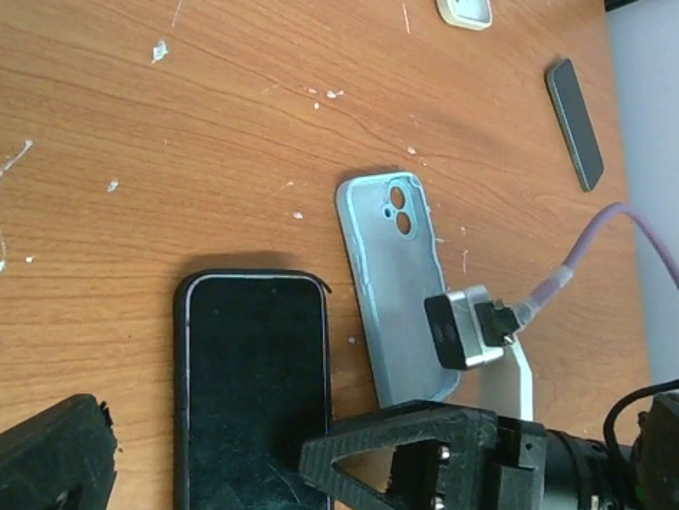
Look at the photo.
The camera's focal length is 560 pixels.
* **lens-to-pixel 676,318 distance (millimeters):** 721
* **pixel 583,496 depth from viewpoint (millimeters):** 258
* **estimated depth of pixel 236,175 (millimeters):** 287
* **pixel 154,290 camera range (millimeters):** 250
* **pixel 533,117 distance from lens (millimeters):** 555
